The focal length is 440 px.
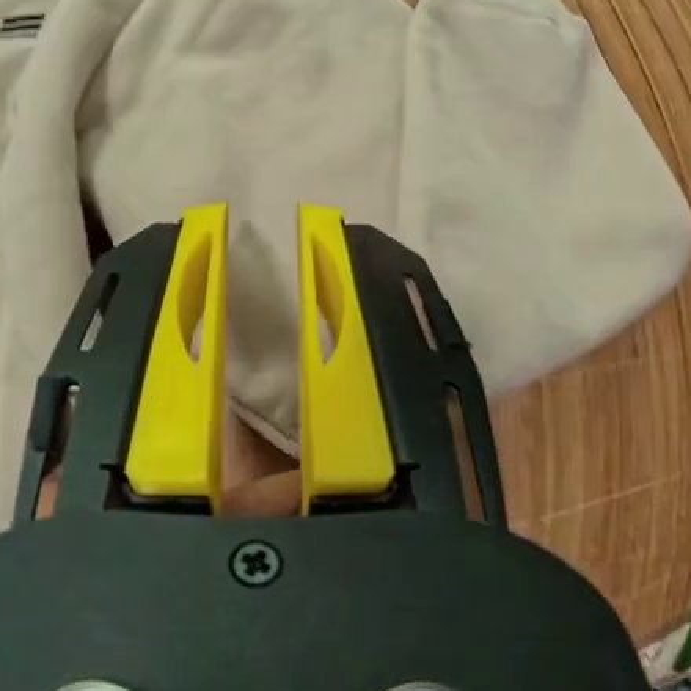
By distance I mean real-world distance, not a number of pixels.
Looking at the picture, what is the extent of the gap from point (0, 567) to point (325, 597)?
42mm

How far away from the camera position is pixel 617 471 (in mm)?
220

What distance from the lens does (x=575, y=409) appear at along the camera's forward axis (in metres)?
0.216

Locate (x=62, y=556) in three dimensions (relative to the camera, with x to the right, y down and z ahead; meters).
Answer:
(-0.035, 0.030, 0.048)

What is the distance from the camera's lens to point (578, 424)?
0.216 metres

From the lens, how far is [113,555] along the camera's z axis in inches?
1.95

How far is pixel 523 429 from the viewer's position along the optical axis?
21.1cm

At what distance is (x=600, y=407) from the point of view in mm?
219

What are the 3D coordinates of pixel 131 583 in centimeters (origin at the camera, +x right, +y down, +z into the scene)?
(-2.5, 3.1, 4.8)

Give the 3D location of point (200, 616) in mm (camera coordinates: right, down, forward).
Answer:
(-15, 34, 47)

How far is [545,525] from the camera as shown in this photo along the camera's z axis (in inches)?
8.24

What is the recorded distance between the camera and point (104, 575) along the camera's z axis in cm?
4.8

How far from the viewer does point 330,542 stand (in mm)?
56
